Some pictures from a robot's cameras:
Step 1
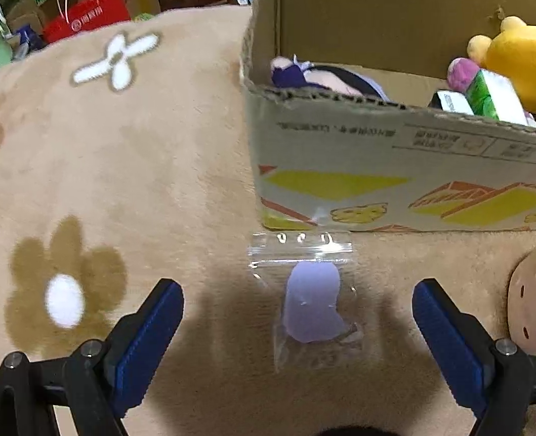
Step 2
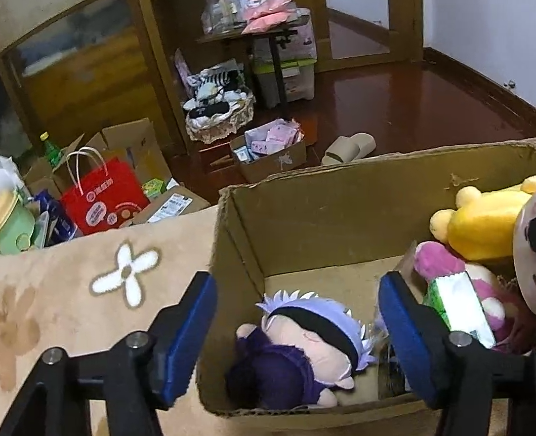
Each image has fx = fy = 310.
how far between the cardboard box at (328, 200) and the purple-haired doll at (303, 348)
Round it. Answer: Roughly 0.10 m.
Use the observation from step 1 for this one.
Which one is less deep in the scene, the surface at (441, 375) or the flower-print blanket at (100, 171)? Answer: The surface at (441, 375) is closer to the camera.
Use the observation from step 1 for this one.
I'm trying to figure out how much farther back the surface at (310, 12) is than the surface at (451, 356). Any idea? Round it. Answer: Close to 0.11 m.
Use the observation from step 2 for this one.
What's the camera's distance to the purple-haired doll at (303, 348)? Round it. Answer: The purple-haired doll at (303, 348) sits about 0.17 m away.
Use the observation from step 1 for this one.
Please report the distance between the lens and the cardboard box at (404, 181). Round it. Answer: About 0.12 m from the camera.
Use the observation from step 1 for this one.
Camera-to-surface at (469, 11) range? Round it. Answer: About 0.15 m from the camera.
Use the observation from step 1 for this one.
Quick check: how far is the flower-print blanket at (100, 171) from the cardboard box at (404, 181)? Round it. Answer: I'd say 0.20 m.
